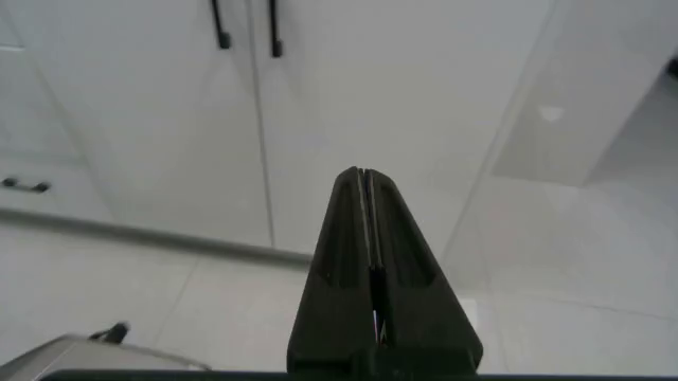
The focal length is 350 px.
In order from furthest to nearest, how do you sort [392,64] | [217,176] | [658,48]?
[658,48] > [217,176] > [392,64]

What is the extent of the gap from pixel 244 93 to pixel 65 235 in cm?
75.7

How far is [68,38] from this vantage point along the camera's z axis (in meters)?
0.54

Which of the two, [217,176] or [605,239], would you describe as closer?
[217,176]

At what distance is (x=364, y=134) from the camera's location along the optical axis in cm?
60.0

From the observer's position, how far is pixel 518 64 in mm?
483

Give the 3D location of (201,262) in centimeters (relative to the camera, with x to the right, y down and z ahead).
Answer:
(-35.4, 20.0, 90.3)

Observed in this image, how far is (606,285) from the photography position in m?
0.91

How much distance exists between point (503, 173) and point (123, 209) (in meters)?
1.20

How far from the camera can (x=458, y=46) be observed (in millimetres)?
477

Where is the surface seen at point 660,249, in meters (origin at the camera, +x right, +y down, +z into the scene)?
(0.962, 0.188, 1.018)

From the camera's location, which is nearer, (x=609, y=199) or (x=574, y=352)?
(x=574, y=352)

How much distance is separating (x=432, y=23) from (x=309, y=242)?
546 millimetres

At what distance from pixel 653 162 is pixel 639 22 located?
697 millimetres

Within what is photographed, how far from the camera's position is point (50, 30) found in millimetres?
538

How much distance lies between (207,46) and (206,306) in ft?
1.94

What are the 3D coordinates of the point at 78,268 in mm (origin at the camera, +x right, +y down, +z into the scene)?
(-660, 210, 876)

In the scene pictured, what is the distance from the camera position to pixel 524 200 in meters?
1.13

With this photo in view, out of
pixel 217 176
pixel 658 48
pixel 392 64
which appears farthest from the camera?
pixel 658 48

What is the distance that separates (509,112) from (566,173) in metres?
0.89

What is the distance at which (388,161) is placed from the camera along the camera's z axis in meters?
0.63

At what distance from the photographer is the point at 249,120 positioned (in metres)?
0.61

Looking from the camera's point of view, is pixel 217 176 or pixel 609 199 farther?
pixel 609 199
